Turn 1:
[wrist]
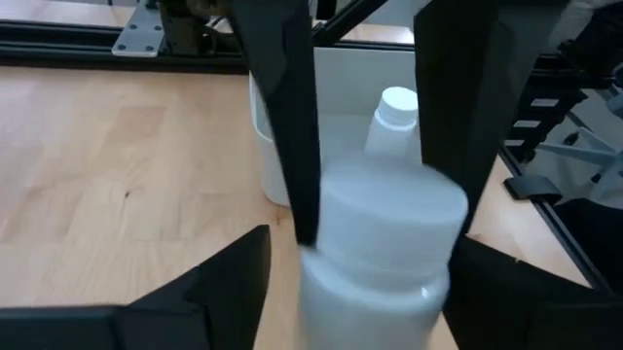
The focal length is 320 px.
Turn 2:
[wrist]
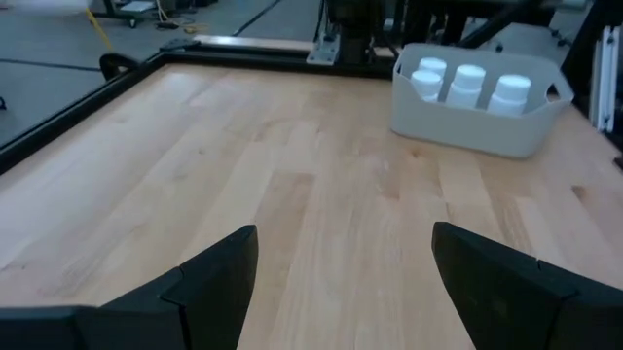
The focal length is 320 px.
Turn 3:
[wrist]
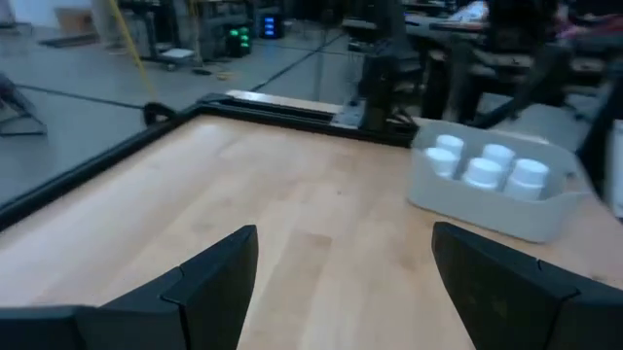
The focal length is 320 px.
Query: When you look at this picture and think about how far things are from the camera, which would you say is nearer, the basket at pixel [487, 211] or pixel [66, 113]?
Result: The basket at pixel [487, 211]
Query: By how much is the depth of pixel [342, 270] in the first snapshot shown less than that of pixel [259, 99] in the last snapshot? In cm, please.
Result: 68.9 cm
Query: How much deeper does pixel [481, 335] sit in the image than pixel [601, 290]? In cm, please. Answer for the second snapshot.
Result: 2.1 cm
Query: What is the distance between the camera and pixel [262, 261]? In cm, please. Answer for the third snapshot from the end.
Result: 9.2 cm
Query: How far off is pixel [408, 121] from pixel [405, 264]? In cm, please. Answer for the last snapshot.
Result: 34.5 cm
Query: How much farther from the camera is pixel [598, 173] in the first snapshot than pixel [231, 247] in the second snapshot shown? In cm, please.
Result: 146.9 cm
